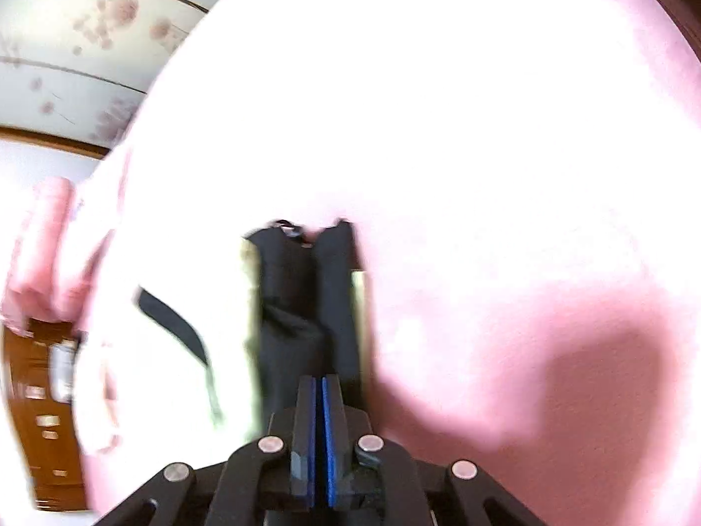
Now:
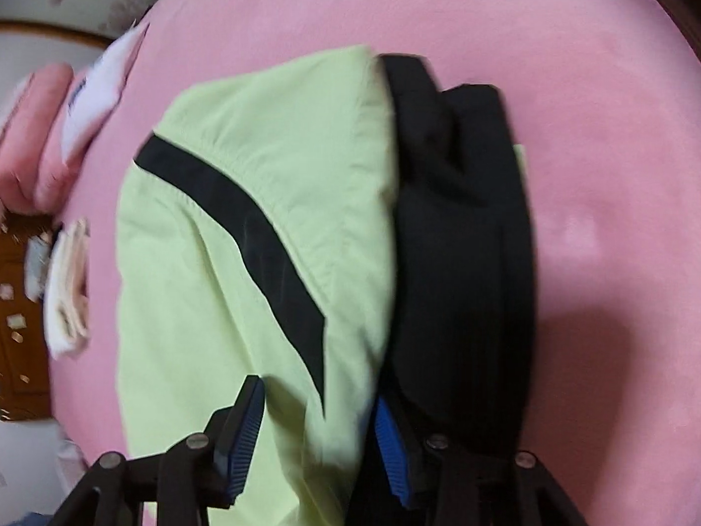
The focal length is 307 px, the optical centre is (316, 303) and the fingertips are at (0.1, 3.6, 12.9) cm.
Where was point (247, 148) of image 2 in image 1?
[196, 309]
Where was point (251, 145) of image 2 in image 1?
[198, 307]
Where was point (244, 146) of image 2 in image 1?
[195, 308]
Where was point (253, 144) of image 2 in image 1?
[198, 306]
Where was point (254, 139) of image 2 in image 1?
[199, 303]
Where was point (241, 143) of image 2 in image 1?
[193, 306]
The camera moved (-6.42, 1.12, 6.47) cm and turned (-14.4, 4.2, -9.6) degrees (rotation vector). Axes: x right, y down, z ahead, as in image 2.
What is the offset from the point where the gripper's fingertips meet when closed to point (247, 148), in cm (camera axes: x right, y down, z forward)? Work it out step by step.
Match in image 1: (196, 309)
Lens distortion: large, but it has little effect on this depth
Corrected for the turn = (196, 309) rotated by (14.4, -4.2, 9.6) degrees = (172, 206)
Disparity in x = 172 - 247 = -75 px
Pixels from centre = 172 - 316 = -144 px
Depth = (focal length × move right - pixels from centre × move ahead) / disparity = (307 × (-6.42) - (-144) × 6.47) / (-75) = (-1970.94 - (-931.68)) / (-75) = -1039.26 / (-75) = 13.9 cm
Right of the camera ≈ -3.5 cm
Down from the camera ≈ -7.9 cm
Offset = (right, down, depth) - fingertips = (-3.5, -7.9, 13.9) - (0.1, 3.6, 12.9) = (-3.6, -11.5, 1.0) cm
Between the fingers? no
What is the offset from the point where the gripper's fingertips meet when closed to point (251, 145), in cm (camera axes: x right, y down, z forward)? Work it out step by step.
Match in image 1: (198, 307)
Lens distortion: large, but it has little effect on this depth
Corrected for the turn = (198, 307) rotated by (14.4, -4.2, 9.6) degrees = (174, 204)
Disparity in x = 174 - 251 = -77 px
Pixels from centre = 174 - 316 = -142 px
Depth = (focal length × move right - pixels from centre × move ahead) / disparity = (307 × (-6.42) - (-142) × 6.47) / (-77) = (-1970.94 - (-918.74)) / (-77) = -1052.2 / (-77) = 13.7 cm
Right of the camera ≈ -3.2 cm
Down from the camera ≈ -8.0 cm
Offset = (right, down, depth) - fingertips = (-3.2, -8.0, 13.7) - (0.1, 3.6, 12.9) = (-3.3, -11.6, 0.8) cm
Between the fingers? no
